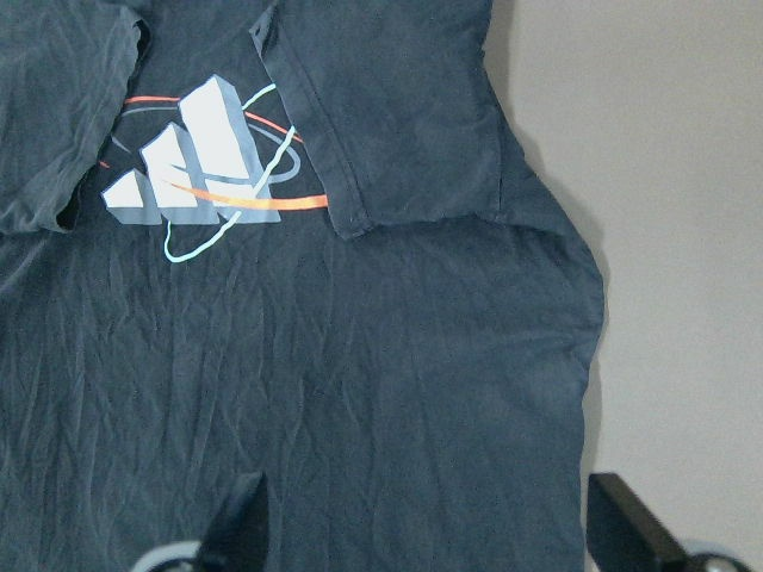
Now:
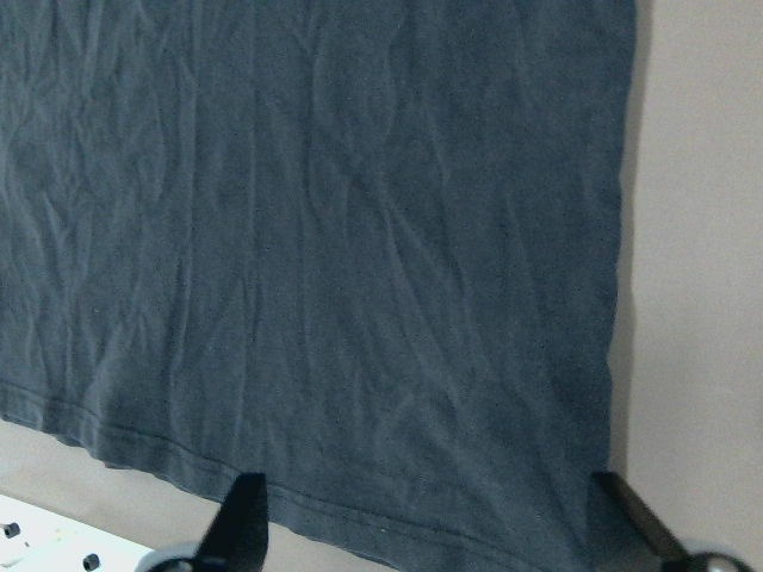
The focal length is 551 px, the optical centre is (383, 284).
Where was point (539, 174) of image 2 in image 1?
out of view
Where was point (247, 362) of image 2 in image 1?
out of view
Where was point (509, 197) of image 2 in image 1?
out of view
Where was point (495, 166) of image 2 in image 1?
out of view
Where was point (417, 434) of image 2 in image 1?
out of view
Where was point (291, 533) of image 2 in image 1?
out of view
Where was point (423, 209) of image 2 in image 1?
out of view
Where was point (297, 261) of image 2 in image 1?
out of view
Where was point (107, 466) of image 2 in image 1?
out of view
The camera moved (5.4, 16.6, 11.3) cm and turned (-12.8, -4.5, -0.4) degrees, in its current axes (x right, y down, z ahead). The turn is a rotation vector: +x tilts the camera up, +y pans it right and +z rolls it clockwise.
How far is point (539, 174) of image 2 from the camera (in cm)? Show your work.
Same point in image 1: out of view, so can't triangulate
Depth ≈ 21.3 cm
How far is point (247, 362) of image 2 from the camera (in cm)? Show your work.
Same point in image 1: out of view, so can't triangulate
Depth ≈ 28.7 cm
